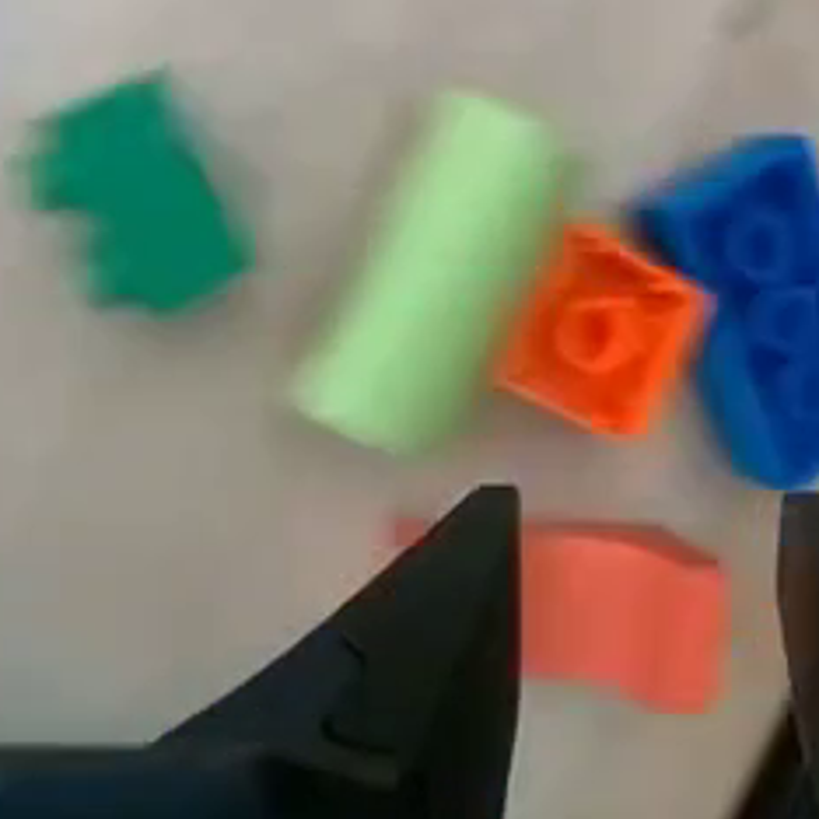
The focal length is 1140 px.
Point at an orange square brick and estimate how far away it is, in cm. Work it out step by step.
Position in the image: (603, 334)
Edges: (563, 413), (645, 259)
Size in pixels = √((645 − 563)² + (413 − 259)²) = 174 px
Actual size ≈ 3.1 cm
Distance = focal length × actual size / size in pixels = 1140 × 3.1 / 174 = 20.3 cm
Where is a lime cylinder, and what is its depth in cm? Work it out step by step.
Position in the image: (393, 369)
Edges: (359, 439), (524, 114)
Size in pixels = √((524 − 359)² + (439 − 114)²) = 364 px
Actual size ≈ 5.9 cm
Distance = focal length × actual size / size in pixels = 1140 × 5.9 / 364 = 18.5 cm
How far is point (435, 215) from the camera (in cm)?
18.5
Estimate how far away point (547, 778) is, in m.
0.242
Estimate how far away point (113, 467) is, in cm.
19.5
